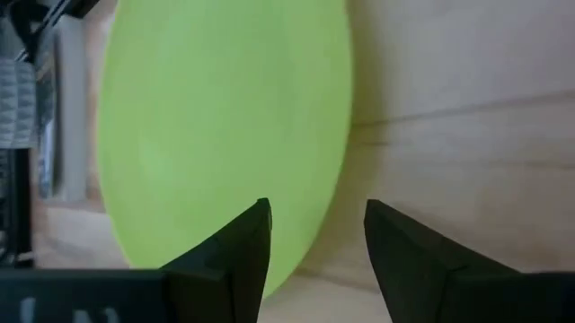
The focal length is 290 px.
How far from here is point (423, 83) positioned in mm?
116

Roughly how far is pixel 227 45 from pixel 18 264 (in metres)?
0.560

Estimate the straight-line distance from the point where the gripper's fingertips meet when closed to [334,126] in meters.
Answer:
0.042

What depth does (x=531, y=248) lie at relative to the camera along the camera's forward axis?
0.306 feet

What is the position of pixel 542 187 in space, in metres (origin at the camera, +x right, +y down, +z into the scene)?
(0.080, 0.008, 0.091)

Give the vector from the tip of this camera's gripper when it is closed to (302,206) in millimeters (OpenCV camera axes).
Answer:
(-5, 3, 32)

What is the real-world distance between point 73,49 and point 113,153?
0.177 meters

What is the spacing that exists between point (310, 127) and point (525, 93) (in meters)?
0.082

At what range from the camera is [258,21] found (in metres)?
0.164

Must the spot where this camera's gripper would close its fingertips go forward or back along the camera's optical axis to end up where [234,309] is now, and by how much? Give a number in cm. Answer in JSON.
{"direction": "back", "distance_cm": 4.7}

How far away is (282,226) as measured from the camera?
14.8 centimetres

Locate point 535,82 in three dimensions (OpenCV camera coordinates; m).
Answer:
(0.080, -0.026, 0.093)

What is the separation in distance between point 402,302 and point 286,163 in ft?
0.288

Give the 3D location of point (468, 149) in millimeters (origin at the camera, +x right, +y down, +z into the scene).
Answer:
(65, -5, 105)

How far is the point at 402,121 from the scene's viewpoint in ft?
0.399

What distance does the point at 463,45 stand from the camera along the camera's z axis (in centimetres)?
10.8

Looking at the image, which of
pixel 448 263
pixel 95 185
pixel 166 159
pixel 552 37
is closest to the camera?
pixel 448 263

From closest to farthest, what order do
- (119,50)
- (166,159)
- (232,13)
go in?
1. (232,13)
2. (166,159)
3. (119,50)

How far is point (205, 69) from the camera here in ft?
0.632

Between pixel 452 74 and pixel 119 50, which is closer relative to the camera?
pixel 452 74

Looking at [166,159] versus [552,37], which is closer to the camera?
[552,37]

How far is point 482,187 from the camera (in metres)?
0.101

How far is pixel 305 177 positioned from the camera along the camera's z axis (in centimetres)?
14.1

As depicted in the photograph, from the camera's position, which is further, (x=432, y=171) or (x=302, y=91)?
(x=302, y=91)

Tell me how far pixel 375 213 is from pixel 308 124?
0.063 m

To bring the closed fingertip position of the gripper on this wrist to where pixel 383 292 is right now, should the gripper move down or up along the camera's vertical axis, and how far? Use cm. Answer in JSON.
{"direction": "down", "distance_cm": 2.1}

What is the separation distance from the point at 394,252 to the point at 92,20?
1.354 ft
